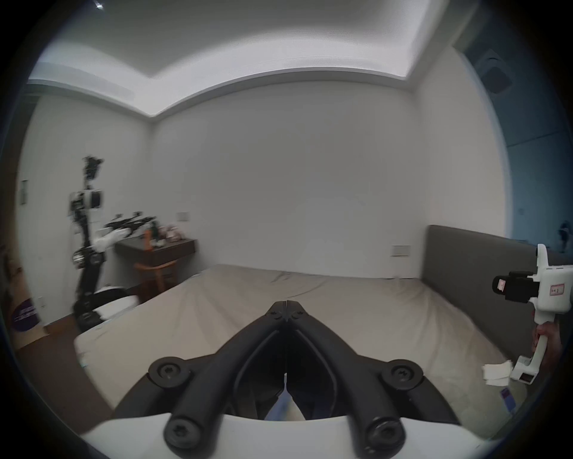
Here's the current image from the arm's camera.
distance camera to point (409, 154) - 1.149 meters.
more distant of point (220, 94) / point (233, 329) - Point (220, 94).
point (397, 288) camera distance - 1.104 meters.
point (409, 154) to point (233, 329) straight line - 1.824 meters.
farthest of point (406, 297) and point (238, 91) - Point (238, 91).
direct distance point (397, 288)–point (406, 297) - 0.152 meters.
